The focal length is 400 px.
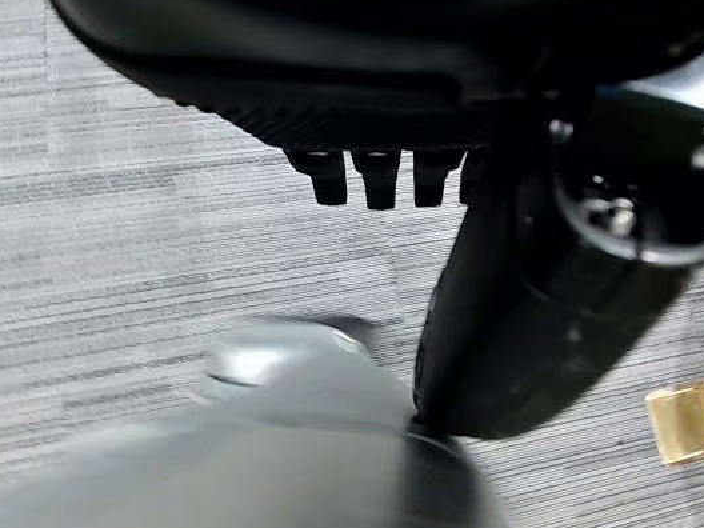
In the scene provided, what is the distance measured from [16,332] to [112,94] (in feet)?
1.256

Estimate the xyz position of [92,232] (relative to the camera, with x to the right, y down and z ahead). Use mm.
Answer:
(-379, -47, 652)

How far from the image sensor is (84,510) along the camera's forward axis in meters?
0.126

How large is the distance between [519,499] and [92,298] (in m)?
0.693

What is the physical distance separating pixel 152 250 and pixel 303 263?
0.221m

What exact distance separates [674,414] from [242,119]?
2.618 ft

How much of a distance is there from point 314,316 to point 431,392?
1.807ft

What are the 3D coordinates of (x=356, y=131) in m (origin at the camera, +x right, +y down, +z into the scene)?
(0.001, -0.023, 0.070)

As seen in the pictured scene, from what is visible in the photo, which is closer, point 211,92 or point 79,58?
point 211,92

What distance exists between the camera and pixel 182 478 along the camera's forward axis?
153 mm

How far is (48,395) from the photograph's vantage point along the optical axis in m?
0.612

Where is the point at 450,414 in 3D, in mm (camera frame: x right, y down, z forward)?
(20, 30, 78)

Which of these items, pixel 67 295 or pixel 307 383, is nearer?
pixel 307 383

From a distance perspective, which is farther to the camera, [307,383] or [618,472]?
[618,472]

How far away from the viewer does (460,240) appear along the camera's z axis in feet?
0.210

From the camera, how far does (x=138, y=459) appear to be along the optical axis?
162mm

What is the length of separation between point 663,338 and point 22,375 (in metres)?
0.970

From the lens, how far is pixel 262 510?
0.132 meters

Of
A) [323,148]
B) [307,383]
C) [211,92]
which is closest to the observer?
[211,92]

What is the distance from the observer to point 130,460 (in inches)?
6.29

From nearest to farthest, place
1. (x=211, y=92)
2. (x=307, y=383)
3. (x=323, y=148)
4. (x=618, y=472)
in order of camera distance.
(x=211, y=92)
(x=323, y=148)
(x=307, y=383)
(x=618, y=472)

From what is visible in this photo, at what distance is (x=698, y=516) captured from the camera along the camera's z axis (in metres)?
0.569

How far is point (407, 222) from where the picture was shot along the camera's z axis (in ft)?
2.133
